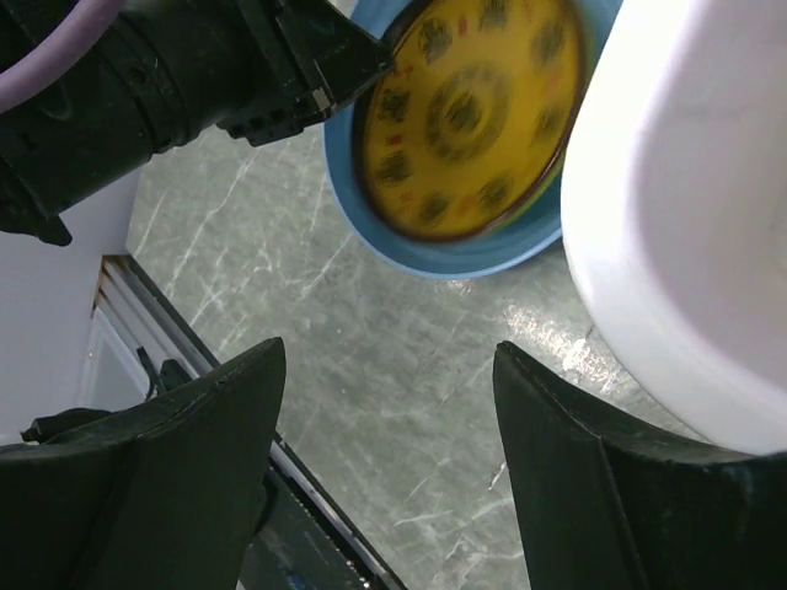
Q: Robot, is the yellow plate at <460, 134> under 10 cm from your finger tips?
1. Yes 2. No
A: 2. No
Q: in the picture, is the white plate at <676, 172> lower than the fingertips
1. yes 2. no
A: 2. no
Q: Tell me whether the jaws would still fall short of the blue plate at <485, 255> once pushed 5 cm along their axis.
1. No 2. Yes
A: 2. Yes
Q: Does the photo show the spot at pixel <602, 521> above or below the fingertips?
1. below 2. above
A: 1. below
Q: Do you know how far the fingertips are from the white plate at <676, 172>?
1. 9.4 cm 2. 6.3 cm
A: 1. 9.4 cm
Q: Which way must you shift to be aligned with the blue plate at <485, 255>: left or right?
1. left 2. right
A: 2. right
